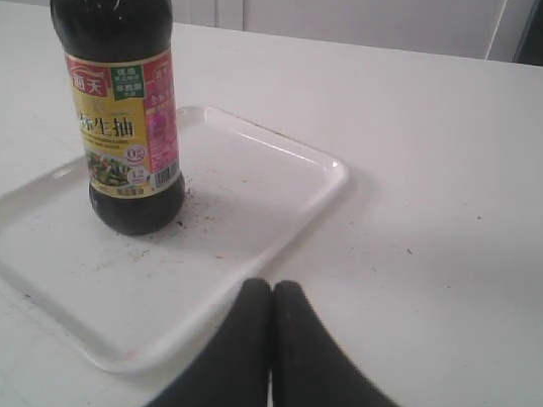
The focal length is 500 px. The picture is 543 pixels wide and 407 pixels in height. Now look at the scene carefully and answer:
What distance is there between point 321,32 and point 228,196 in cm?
83.1

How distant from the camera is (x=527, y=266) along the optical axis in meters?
0.364

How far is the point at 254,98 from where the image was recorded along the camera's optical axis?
0.549 meters

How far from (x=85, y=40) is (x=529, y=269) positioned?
1.078 ft

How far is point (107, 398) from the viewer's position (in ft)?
0.873

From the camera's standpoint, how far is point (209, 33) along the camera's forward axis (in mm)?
700

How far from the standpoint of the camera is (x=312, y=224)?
385 mm

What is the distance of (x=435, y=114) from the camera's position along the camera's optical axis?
542mm

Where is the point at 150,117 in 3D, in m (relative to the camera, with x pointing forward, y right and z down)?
(0.303, -0.074, -0.052)

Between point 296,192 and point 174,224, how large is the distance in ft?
0.345

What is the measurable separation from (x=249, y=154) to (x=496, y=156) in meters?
0.239

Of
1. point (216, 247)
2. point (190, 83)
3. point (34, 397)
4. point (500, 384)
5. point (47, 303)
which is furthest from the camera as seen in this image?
point (190, 83)

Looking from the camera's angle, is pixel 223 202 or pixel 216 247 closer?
pixel 216 247

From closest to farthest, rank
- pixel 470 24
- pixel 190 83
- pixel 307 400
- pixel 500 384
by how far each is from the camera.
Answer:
1. pixel 307 400
2. pixel 500 384
3. pixel 190 83
4. pixel 470 24

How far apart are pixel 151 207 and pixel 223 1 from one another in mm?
905

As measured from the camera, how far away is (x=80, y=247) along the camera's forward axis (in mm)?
349

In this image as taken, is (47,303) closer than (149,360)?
No

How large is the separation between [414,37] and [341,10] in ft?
0.565

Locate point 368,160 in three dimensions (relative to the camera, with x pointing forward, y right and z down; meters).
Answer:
(0.463, 0.090, -0.041)

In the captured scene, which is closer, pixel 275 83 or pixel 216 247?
pixel 216 247

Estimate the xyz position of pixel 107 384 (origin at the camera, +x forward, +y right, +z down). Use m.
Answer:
(0.272, -0.087, 0.096)

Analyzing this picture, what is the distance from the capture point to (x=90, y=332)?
29.7 centimetres

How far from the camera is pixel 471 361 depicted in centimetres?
29.8
